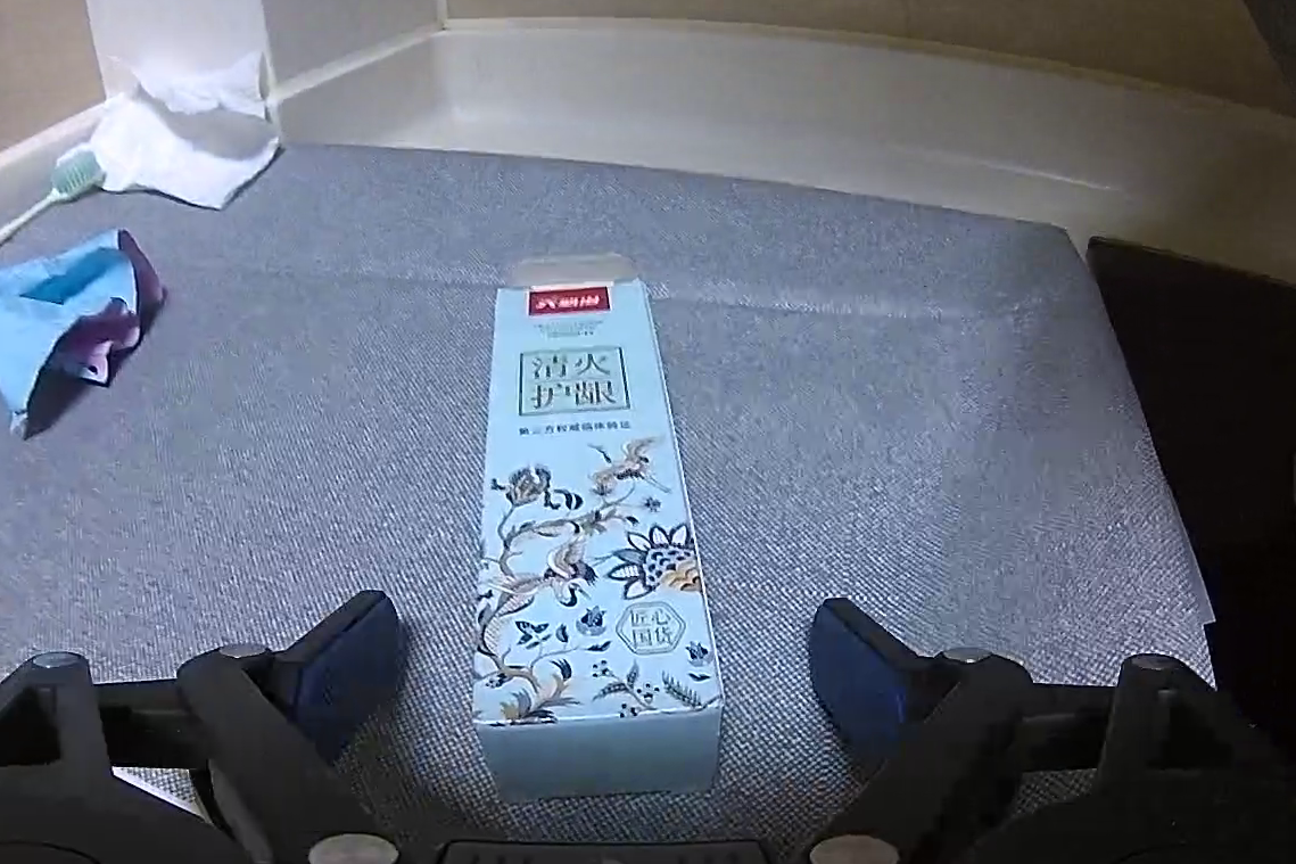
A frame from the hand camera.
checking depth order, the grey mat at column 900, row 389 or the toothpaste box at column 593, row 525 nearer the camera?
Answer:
The toothpaste box
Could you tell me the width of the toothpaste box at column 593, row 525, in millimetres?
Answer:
35mm
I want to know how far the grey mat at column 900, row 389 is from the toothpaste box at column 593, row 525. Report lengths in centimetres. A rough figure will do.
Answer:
12cm
